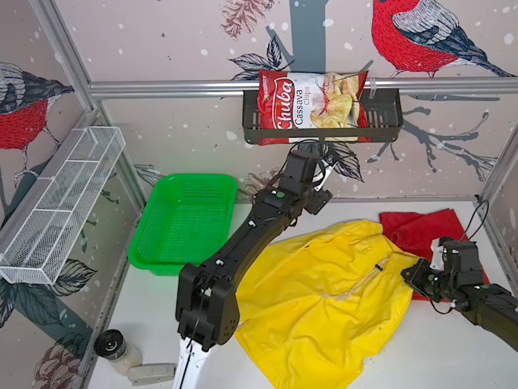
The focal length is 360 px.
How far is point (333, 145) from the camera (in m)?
1.12
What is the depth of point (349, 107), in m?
0.89
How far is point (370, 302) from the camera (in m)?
0.95
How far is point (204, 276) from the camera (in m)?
0.59
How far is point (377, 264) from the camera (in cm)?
101.5
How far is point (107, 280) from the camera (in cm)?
109.5
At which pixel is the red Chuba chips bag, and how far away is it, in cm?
(295, 107), 89.2 cm
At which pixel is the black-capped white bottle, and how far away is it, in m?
(110, 344), 0.792 m
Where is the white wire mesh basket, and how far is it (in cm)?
(94, 151), 92.9 cm
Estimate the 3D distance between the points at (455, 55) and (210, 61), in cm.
62.6
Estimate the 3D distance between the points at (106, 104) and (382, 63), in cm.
75.2
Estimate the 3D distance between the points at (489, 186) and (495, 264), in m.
0.29
